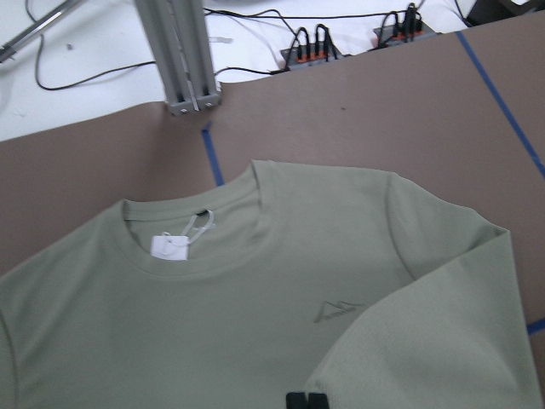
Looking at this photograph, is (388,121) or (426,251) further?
(388,121)

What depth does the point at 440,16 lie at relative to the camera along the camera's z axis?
0.745 m

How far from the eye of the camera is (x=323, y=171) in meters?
0.490

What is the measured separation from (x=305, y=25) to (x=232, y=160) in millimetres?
380

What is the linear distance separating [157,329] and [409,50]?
1.637 feet

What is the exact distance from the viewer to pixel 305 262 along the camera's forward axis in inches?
17.52

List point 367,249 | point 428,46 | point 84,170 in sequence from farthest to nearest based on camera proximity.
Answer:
point 428,46 > point 84,170 > point 367,249

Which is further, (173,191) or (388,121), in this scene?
(388,121)

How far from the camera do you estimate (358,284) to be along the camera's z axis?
43.7 cm

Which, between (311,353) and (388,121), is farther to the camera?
(388,121)

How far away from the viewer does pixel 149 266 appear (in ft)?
1.439

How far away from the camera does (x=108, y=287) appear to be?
0.428 metres

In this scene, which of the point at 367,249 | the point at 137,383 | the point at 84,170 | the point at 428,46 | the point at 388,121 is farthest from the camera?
the point at 428,46

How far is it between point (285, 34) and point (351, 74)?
0.229 m

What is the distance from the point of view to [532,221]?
1.546 ft

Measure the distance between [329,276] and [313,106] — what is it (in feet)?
0.749

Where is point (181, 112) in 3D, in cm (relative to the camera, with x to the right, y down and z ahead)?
(-11.9, -11.8, 51.3)

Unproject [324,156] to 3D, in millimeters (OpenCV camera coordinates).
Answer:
(65, -59, 498)

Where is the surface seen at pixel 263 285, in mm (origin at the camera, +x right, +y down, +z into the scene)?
(-11, 91, 433)

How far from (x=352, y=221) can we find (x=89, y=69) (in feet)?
1.708

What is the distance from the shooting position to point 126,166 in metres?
0.486

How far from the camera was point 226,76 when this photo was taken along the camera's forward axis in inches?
26.62

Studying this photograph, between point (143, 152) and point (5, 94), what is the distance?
13.17 inches
